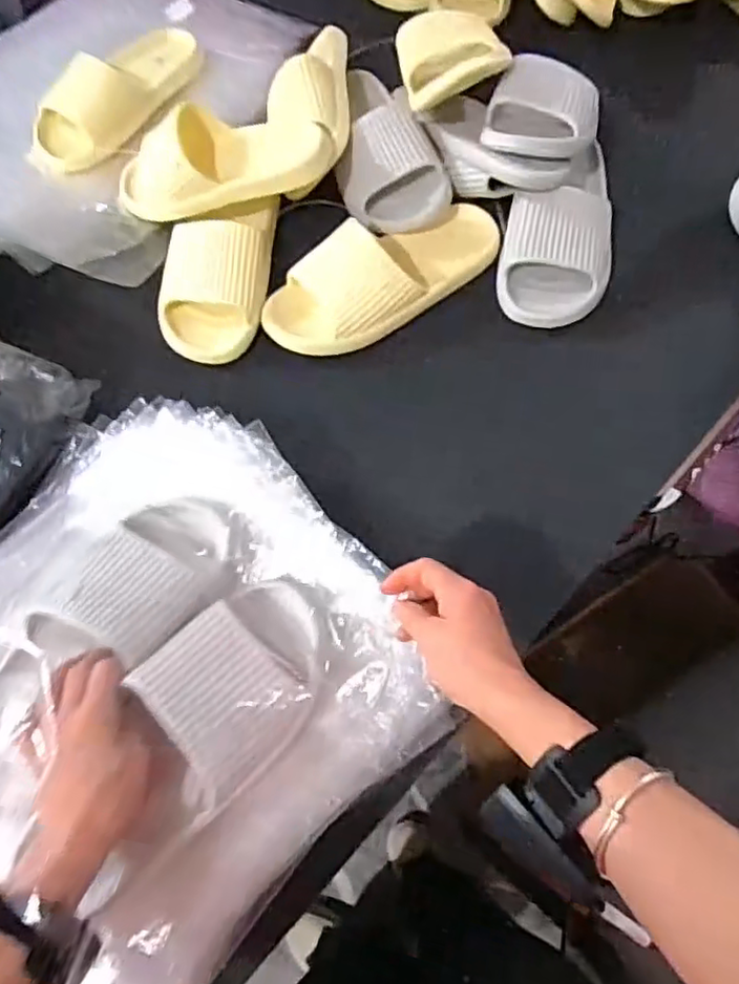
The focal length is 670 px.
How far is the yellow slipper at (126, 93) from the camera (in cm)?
74.9
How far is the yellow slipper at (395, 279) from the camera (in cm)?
67.2
